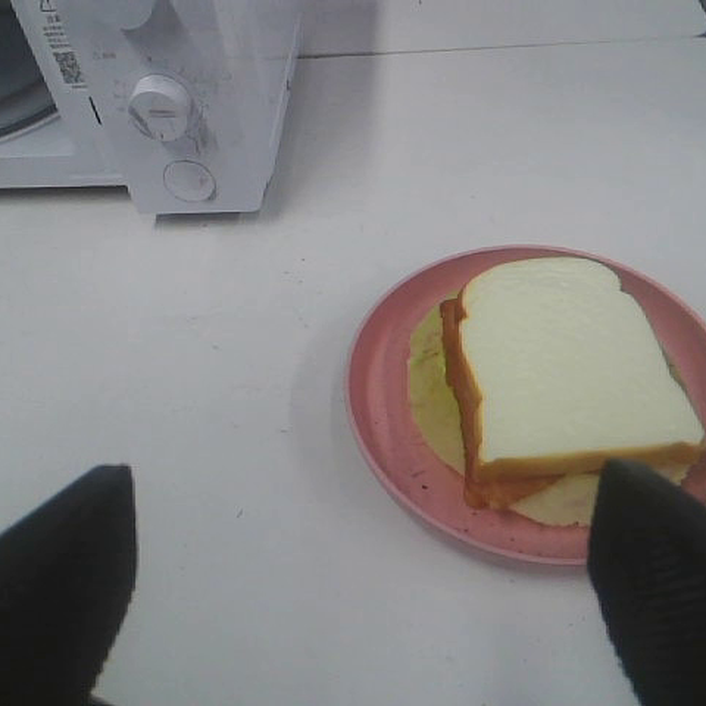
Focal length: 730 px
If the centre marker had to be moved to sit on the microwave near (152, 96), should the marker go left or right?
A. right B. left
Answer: B
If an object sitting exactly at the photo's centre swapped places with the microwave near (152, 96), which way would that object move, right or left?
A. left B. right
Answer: A
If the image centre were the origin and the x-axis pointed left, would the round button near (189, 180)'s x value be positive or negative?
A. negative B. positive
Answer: B
